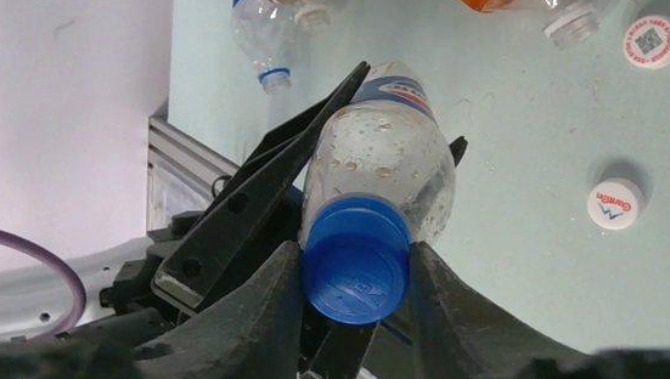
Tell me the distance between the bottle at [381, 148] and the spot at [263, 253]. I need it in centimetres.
9.8 centimetres
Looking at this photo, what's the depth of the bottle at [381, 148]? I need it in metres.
0.171 metres
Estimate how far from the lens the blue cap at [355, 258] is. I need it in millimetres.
138 millimetres
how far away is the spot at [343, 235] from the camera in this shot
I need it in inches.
5.5 inches
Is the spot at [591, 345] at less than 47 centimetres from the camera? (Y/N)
Y
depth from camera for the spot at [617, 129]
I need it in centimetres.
31.6 centimetres
